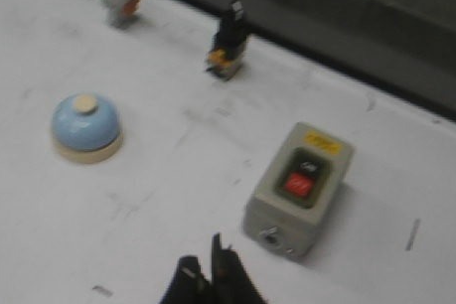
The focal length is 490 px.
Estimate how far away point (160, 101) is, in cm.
48.7
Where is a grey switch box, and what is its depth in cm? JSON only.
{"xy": [290, 200], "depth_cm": 36.0}
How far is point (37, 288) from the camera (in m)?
0.347
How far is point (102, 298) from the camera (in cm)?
34.9
